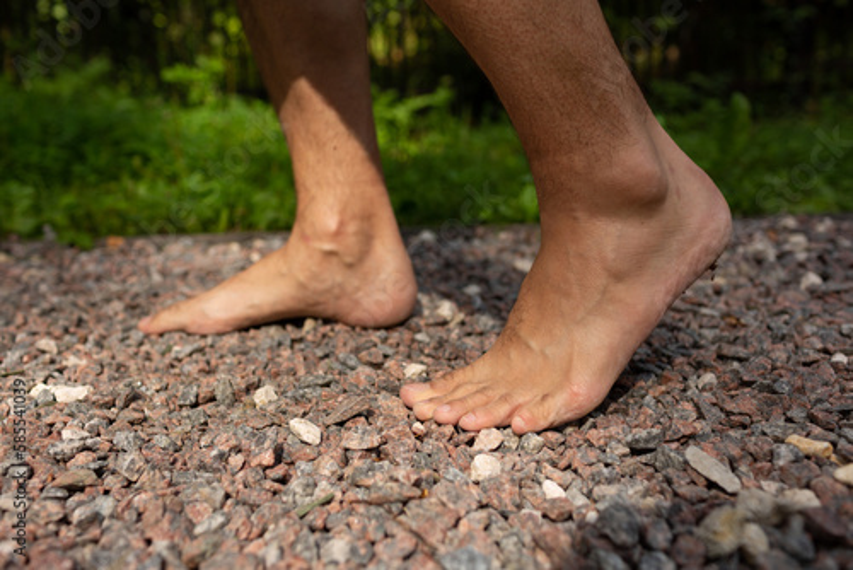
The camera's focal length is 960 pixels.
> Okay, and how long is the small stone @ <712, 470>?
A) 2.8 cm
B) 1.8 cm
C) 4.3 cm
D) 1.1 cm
C)
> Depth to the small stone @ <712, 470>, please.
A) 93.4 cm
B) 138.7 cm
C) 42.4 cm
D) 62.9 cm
D)
